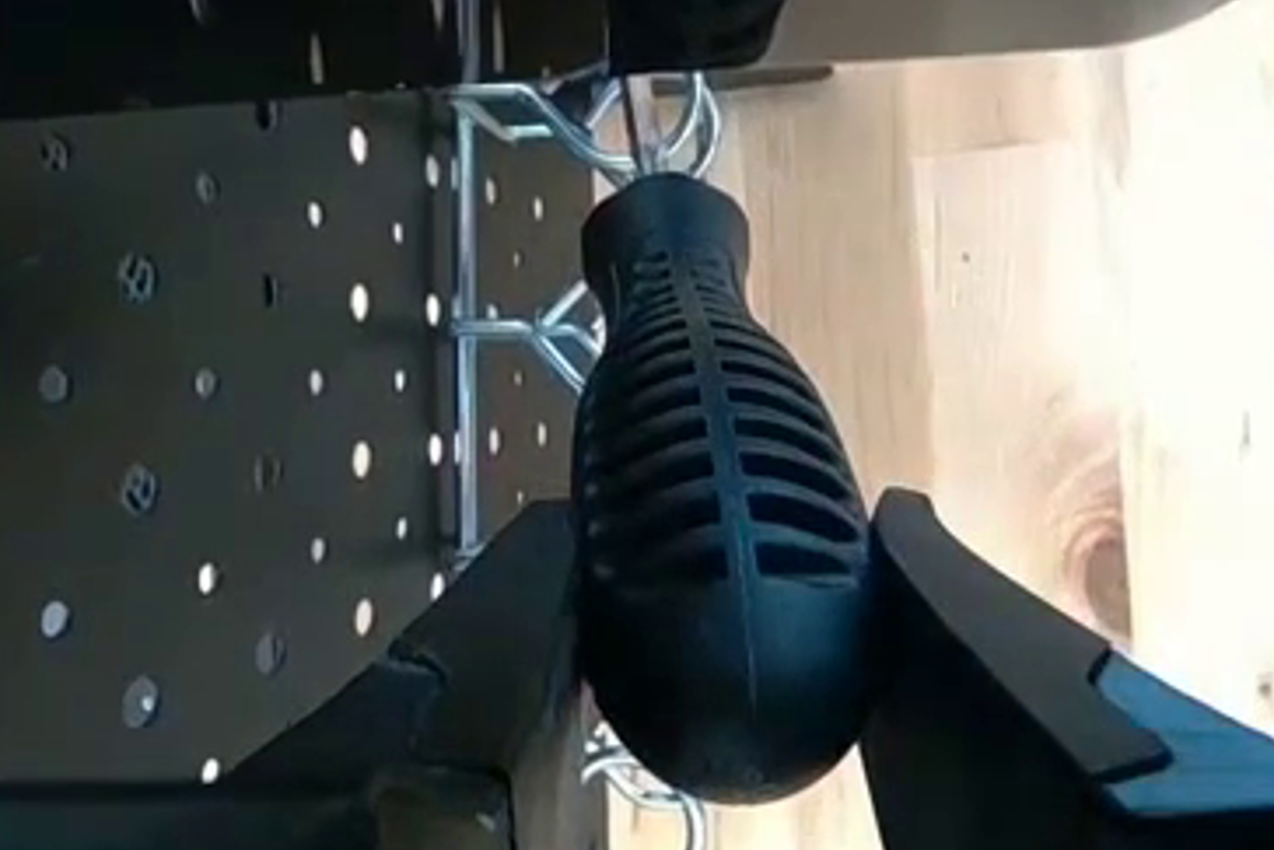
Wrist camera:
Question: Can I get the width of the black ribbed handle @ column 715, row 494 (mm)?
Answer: About 24mm

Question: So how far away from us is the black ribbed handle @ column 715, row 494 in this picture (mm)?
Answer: About 92mm

